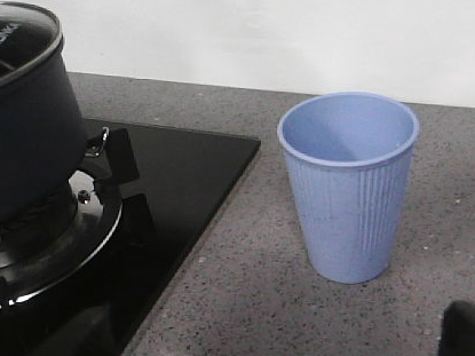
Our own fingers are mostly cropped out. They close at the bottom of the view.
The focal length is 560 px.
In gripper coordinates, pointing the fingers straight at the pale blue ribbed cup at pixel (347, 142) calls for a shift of 1.9 inches to the right and 1.1 inches down.
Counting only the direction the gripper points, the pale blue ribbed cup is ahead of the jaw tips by 10.3 inches.
